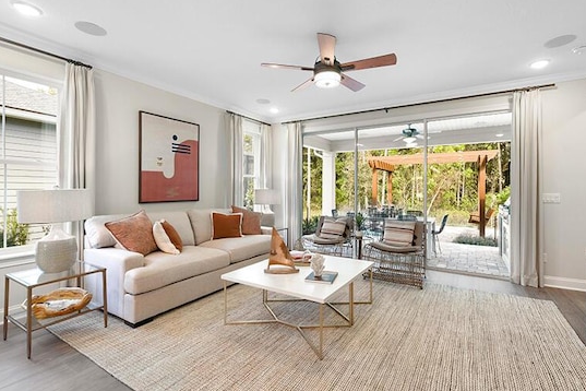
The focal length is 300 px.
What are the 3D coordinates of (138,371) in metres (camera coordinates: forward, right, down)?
(2.06, -1.02, 1.17)

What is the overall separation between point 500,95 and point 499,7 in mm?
2130

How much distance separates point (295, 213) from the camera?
19.2 feet

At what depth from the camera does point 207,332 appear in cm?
257

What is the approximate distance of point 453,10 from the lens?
234 cm

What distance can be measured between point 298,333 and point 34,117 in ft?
11.0

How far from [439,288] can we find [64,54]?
495cm

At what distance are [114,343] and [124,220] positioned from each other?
1317mm

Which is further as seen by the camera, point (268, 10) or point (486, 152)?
point (486, 152)

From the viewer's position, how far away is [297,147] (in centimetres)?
582

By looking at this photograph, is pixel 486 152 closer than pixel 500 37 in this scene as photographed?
No

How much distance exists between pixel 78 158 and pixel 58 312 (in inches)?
63.5

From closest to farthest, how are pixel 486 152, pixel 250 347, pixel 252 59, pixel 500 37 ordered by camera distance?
pixel 250 347 < pixel 500 37 < pixel 252 59 < pixel 486 152

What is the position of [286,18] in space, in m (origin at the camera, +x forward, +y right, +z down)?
(2.52, -0.05, -1.49)

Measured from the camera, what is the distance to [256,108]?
17.8 feet

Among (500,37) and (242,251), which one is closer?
(500,37)

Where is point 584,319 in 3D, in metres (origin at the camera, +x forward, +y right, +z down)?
(2.75, 2.75, 1.17)

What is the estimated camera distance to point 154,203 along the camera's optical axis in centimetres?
416

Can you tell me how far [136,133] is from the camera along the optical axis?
392 cm

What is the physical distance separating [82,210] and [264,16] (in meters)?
2.25

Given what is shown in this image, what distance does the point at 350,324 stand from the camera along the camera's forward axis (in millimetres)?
2662

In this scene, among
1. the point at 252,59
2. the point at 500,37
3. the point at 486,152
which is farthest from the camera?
the point at 486,152

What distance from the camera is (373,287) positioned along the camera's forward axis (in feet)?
12.1
